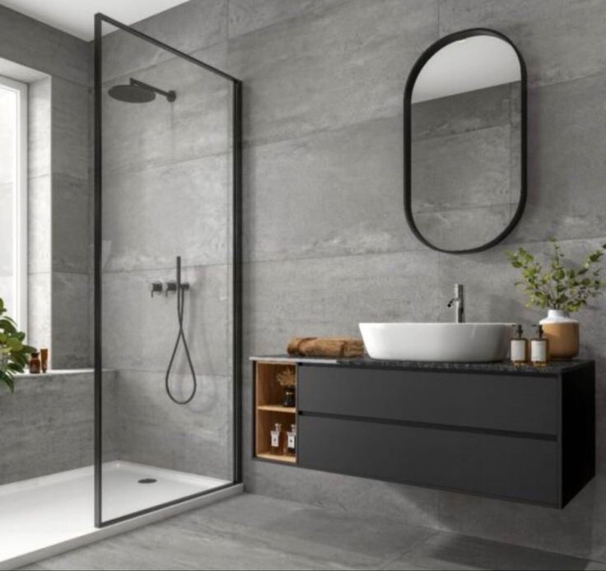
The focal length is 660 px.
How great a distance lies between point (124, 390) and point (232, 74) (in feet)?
5.76

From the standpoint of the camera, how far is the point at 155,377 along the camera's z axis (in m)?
3.04

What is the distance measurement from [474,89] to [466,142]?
0.22m

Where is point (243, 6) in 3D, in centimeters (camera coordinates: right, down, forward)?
(-32, -148, 350)

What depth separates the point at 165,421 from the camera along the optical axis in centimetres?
305

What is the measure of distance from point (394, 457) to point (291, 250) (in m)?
1.25

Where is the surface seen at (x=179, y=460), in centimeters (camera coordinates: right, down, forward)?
(-59, 84, 316)

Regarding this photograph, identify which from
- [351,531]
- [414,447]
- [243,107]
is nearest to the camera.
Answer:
[414,447]

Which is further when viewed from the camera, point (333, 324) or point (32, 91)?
point (32, 91)

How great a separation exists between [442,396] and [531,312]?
1.96 feet

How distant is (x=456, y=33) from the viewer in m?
2.81

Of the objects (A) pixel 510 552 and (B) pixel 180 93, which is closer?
(A) pixel 510 552

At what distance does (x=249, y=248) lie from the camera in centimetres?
346

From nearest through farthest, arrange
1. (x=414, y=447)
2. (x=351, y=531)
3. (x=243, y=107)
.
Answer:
1. (x=414, y=447)
2. (x=351, y=531)
3. (x=243, y=107)

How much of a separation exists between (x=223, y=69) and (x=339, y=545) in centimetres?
246

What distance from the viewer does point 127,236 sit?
290 cm

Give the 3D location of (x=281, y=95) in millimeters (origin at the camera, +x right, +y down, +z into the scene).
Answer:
(-111, -967, 3357)

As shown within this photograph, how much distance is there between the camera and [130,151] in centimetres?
292

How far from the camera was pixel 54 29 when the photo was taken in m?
3.97

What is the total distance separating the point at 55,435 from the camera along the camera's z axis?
11.9 ft

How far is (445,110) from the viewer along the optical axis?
9.30ft

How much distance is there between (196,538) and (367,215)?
1602mm

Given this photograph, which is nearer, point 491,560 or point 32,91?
point 491,560
